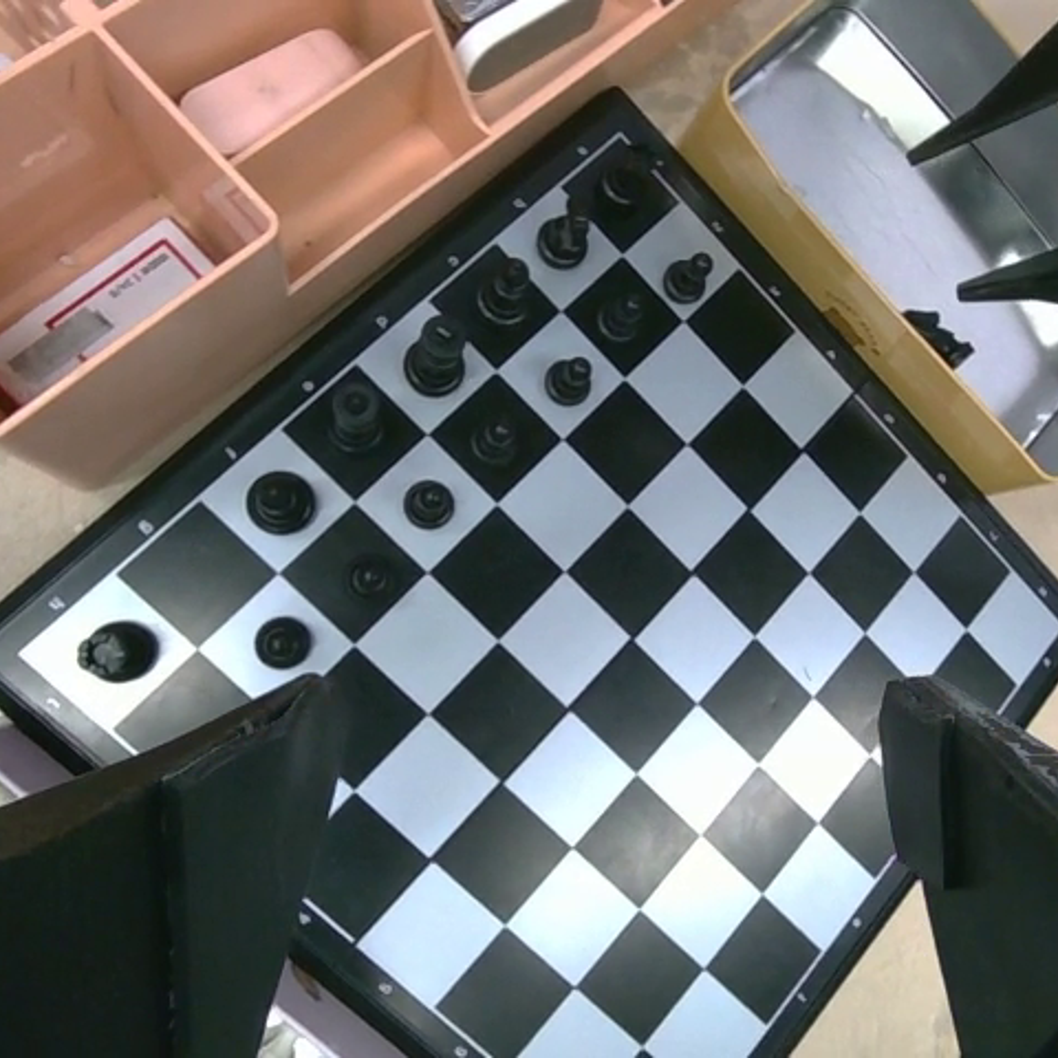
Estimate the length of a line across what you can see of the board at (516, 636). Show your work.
Physical size ≈ 27.9 cm
Opposite edges: (278, 370), (831, 988)
Apparent size = sqrt((831 - 278)^2 + (988 - 370)^2) = 829 px
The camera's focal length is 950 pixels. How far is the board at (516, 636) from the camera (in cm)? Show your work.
Depth = focal length * physical size / apparent size = 950 * 27.9 / 829 = 32.0 cm
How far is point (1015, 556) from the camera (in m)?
0.38
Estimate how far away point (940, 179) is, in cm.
39.6
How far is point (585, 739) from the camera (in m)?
0.31
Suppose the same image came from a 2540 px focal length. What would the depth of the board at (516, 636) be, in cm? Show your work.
Depth = focal length * physical size / apparent size = 2540 * 27.9 / 829 = 85.5 cm
